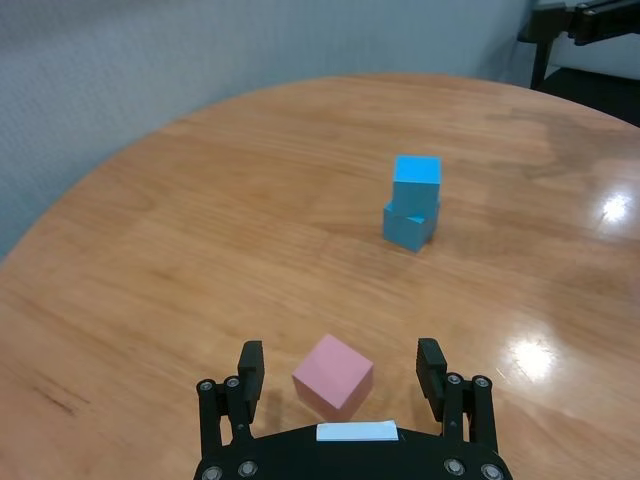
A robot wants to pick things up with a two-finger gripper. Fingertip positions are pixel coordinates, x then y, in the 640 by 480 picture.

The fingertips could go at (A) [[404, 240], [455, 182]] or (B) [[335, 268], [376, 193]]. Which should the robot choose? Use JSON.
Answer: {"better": "A", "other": "slips"}

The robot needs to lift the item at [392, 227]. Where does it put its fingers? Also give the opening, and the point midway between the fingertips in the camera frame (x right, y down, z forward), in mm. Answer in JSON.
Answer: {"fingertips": [[372, 201], [451, 207]], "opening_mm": 55, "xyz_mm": [68, -28, 281]}

